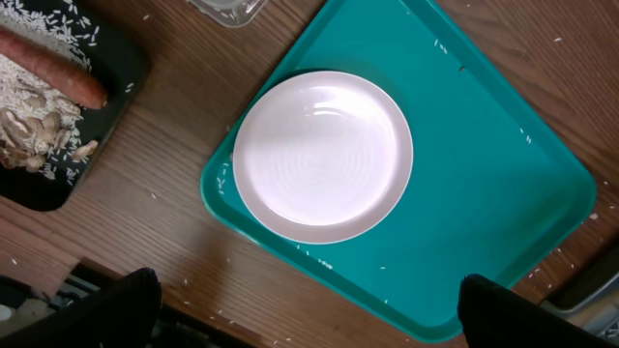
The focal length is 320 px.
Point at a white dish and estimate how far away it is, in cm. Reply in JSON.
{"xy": [323, 156], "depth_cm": 33.9}
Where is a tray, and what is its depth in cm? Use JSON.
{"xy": [497, 201], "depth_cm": 38.8}
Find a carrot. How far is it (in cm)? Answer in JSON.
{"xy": [63, 75], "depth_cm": 25.8}
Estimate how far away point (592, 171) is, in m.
0.391
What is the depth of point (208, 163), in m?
0.318
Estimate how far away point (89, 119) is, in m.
0.294
